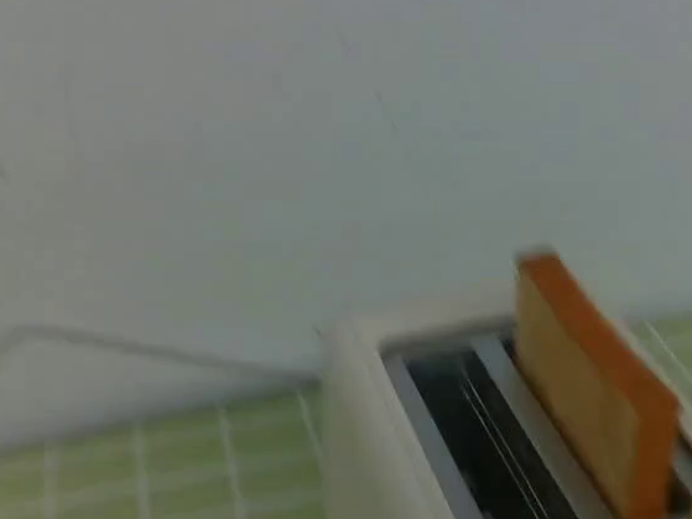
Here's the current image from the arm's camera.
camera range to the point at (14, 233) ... 625 millimetres.
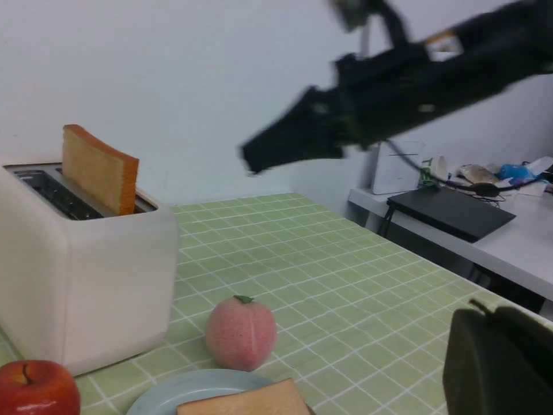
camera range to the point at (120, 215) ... 490 millimetres.
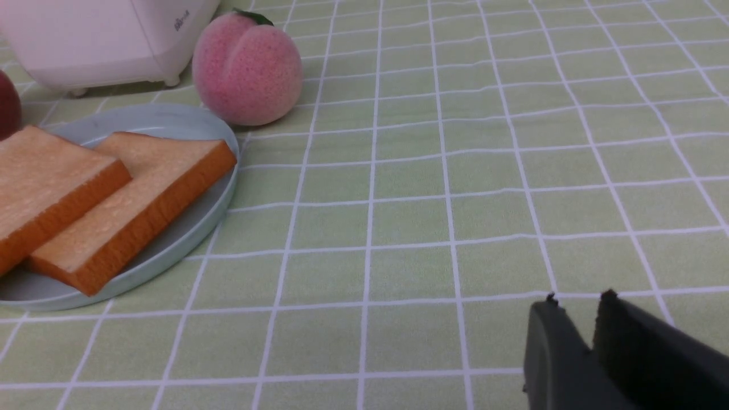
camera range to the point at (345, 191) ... 334 millimetres.
